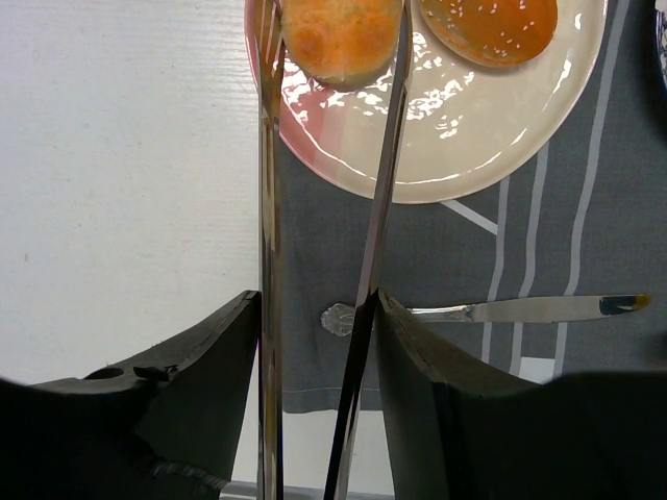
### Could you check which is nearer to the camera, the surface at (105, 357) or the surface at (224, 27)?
The surface at (224, 27).

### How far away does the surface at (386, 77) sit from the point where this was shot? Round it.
25 cm.

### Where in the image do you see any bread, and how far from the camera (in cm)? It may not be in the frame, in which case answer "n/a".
(338, 42), 22 cm

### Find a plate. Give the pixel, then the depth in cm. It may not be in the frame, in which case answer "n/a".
(490, 155), 26 cm

